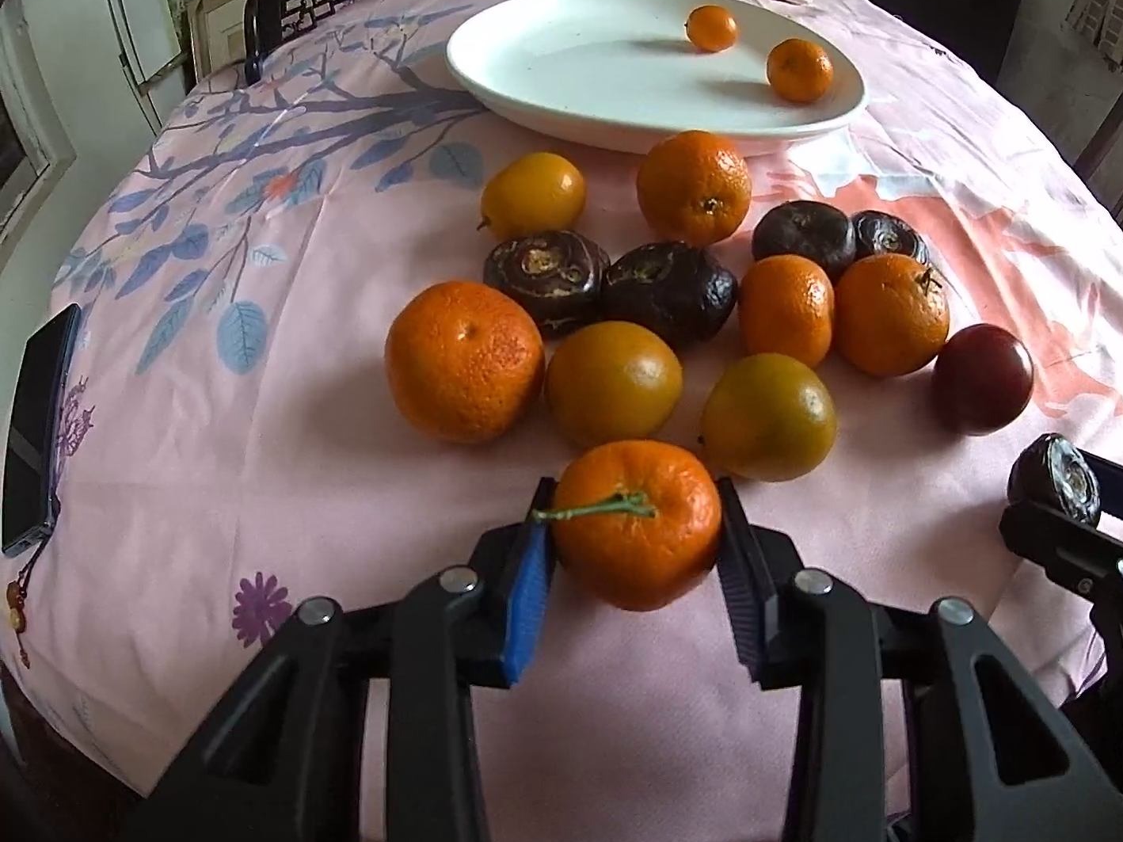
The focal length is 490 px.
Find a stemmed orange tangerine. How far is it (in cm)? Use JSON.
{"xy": [638, 524], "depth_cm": 9.5}
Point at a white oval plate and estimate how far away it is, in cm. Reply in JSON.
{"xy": [587, 69], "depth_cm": 26.4}
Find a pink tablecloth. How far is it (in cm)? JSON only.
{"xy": [238, 457], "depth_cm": 12.8}
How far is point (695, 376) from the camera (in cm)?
15.7
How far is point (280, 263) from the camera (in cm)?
17.6
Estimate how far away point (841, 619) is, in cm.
6.6
